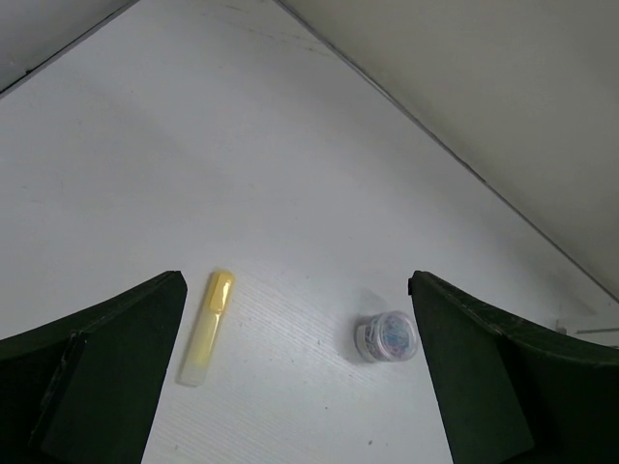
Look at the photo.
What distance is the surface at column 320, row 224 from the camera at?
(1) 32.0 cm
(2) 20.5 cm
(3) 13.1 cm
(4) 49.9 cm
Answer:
4
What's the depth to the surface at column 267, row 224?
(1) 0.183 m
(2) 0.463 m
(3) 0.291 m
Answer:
2
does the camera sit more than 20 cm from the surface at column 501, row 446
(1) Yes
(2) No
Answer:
2
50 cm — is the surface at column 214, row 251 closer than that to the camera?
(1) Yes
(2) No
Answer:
1
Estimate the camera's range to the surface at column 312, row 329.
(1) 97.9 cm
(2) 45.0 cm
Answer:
2
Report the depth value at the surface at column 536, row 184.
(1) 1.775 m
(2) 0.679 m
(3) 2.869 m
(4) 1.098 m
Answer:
2
